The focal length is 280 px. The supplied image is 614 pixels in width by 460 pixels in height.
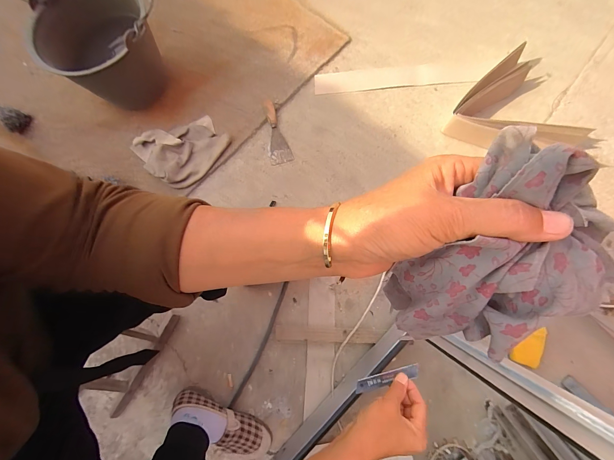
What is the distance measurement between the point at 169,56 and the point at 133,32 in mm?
284

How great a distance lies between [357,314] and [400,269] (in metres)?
0.583

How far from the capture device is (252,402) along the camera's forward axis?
72.3 cm

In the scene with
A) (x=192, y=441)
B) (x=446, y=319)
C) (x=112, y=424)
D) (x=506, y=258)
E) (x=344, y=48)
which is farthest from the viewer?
(x=344, y=48)

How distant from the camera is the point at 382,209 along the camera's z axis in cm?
16.8

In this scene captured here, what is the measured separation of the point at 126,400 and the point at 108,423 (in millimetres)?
72

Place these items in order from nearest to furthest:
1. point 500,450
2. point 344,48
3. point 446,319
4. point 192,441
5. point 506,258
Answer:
point 506,258
point 446,319
point 192,441
point 500,450
point 344,48

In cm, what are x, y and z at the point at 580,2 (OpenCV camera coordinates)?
(95.7, -79.8, 97.3)

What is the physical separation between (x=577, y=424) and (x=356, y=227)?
0.371m

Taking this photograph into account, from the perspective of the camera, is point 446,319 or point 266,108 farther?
point 266,108

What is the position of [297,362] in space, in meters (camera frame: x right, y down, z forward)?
(-0.026, 0.350, 0.732)

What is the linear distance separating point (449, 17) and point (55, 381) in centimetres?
133.6

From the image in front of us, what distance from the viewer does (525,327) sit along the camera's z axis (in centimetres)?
15.3

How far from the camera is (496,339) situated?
0.539 ft

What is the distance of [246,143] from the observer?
87.2 centimetres

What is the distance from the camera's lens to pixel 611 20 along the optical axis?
0.948m

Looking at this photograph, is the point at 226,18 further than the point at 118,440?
Yes

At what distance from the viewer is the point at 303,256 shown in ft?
0.625

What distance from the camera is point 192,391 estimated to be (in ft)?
2.288

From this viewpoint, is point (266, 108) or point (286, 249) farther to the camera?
point (266, 108)

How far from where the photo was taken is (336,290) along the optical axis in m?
0.767

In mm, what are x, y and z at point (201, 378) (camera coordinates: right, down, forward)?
(-275, 390, 729)

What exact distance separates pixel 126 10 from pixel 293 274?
3.581 ft
